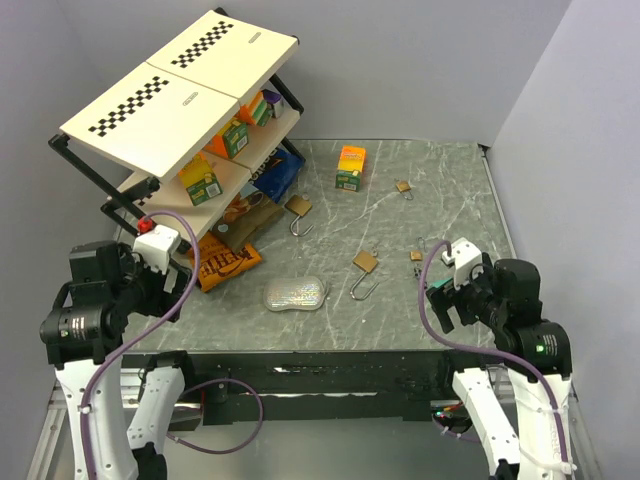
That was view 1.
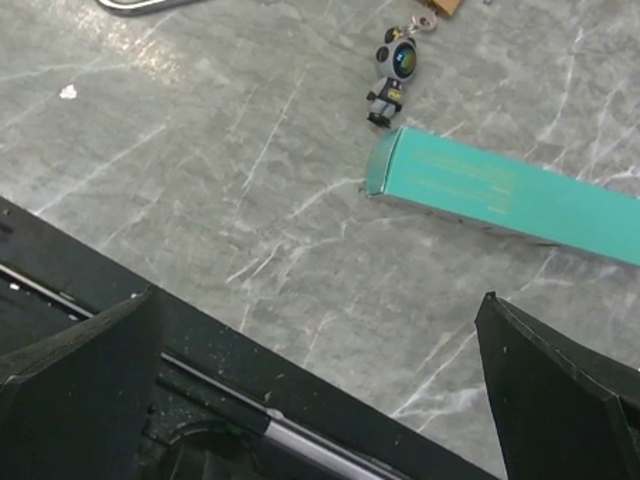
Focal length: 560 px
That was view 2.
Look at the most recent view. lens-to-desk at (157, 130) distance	34.0 centimetres.
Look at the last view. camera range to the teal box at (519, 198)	32.5 centimetres.
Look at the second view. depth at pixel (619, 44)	38.3 centimetres.
